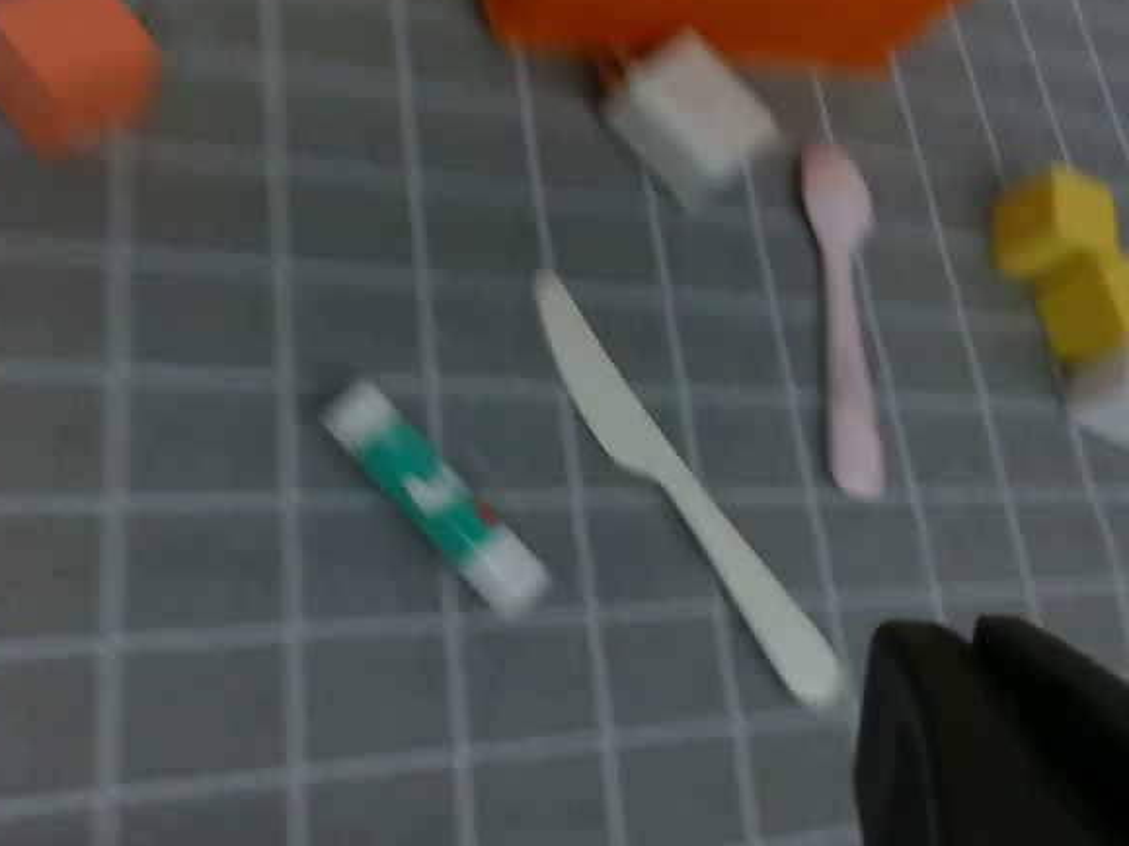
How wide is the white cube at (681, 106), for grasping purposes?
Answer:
5.6 centimetres
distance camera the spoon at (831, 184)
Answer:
51.0 centimetres
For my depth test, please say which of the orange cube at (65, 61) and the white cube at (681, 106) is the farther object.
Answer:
the white cube
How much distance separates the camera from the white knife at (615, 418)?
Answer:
41.8 centimetres
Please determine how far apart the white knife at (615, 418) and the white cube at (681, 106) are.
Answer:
12.6 centimetres
